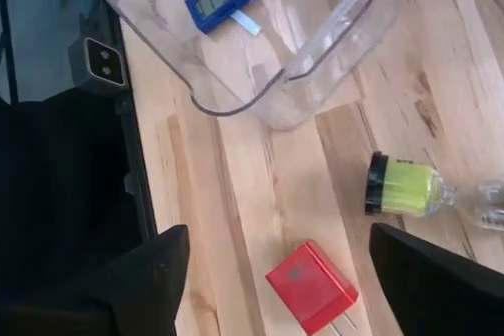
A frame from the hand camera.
What advance is still needed to bring the fingertips level with the red block? Measure in cm. 9.5 cm
You're trying to reach the red block. Move left or right? Right
In the gripper's own coordinates, how far up or down is the red block from its approach axis? Measure in cm. Down: 10.0 cm
